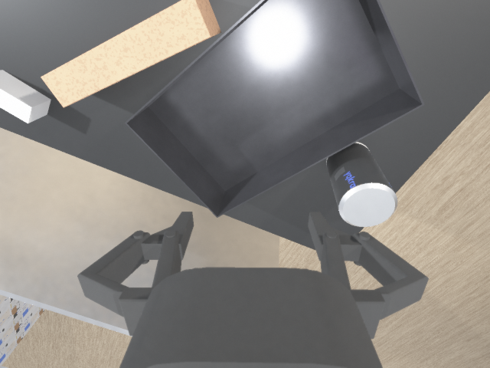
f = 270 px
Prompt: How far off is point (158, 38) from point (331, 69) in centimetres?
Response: 22 cm

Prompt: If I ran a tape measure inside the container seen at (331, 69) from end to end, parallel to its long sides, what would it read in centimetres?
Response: 30 cm

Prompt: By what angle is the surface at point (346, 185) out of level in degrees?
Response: 90°

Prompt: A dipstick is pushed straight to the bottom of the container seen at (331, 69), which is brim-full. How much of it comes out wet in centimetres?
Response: 7 cm

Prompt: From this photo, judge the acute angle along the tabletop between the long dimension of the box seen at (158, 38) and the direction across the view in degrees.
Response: 22°

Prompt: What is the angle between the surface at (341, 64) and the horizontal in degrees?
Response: 0°

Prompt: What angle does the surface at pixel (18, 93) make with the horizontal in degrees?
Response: 90°

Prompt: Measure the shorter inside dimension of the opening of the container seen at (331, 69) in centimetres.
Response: 18 cm

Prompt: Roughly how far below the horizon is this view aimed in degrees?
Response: 56°

